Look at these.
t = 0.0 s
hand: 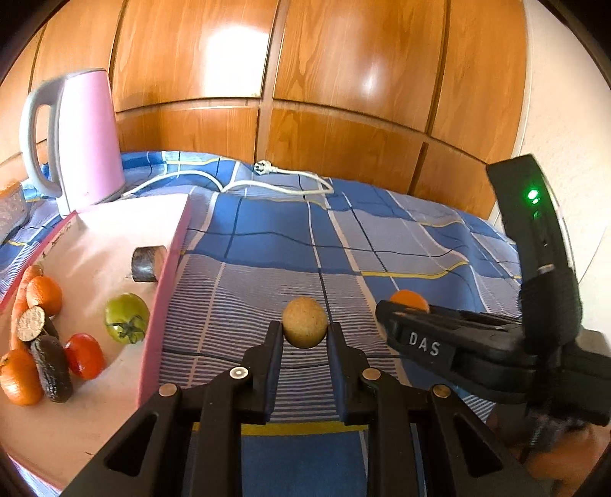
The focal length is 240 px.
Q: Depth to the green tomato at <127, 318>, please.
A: Looks like 10.7 cm.
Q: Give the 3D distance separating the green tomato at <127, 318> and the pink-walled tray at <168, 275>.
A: approx 5.2 cm
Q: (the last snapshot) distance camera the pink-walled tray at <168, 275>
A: The pink-walled tray at <168, 275> sits about 15.3 cm away.
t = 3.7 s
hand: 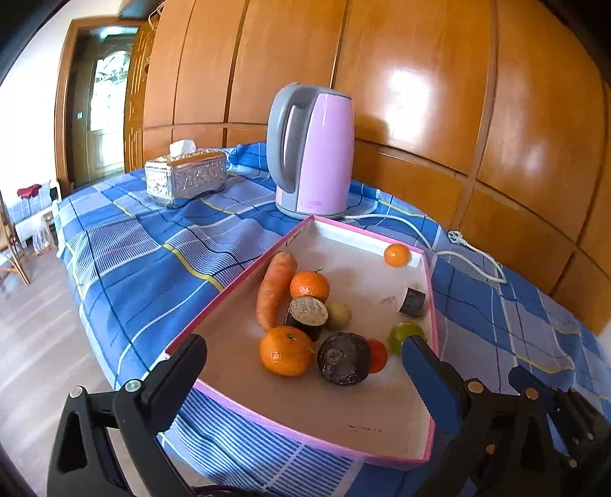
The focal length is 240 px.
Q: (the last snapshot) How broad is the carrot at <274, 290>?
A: Somewhere near 2.8 cm.
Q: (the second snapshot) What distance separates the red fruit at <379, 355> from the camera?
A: About 16.7 cm.
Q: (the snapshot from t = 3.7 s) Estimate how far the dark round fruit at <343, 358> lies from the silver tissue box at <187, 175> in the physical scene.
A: The distance is about 44.4 cm.
